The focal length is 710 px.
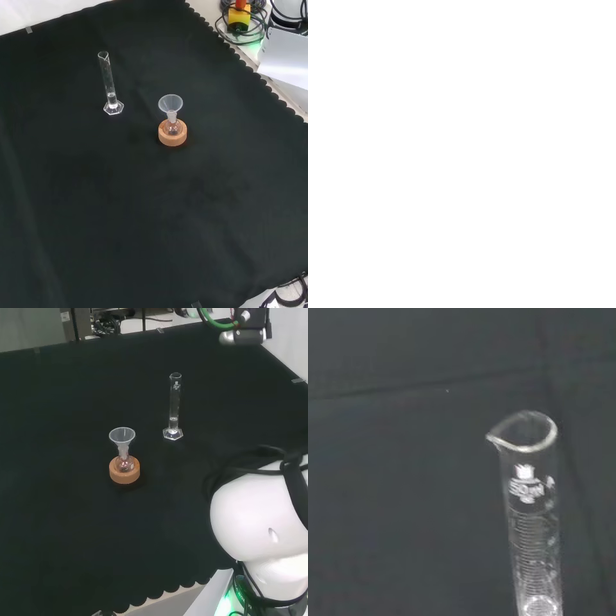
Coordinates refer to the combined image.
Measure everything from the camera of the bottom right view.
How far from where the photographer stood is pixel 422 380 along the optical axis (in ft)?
2.301

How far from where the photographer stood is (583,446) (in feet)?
1.981

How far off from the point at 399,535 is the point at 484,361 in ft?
0.766

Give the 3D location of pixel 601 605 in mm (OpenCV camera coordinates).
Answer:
(94, 98, 487)

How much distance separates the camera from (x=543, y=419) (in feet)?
1.082

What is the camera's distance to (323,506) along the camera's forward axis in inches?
23.18

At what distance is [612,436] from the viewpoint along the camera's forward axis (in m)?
0.609

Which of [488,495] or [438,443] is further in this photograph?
[438,443]

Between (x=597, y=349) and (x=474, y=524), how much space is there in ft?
0.821

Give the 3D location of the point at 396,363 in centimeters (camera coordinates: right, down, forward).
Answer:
(-6.7, -10.1, 72.9)

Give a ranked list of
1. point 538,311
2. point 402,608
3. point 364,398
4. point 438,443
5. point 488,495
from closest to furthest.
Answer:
point 402,608, point 488,495, point 438,443, point 364,398, point 538,311

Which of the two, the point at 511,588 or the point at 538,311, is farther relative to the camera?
the point at 538,311

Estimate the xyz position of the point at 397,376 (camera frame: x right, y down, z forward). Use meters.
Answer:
(-0.064, -0.086, 0.712)

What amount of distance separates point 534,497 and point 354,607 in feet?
0.726

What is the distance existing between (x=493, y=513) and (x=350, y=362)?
268 mm

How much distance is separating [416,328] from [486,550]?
1.068 ft

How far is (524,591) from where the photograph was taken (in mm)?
398

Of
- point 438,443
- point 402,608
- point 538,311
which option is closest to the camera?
point 402,608

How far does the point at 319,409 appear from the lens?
687 millimetres

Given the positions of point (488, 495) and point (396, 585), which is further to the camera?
point (488, 495)

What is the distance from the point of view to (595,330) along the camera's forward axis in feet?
2.389

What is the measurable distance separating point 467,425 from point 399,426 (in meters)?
0.063

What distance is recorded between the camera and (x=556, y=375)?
0.681m
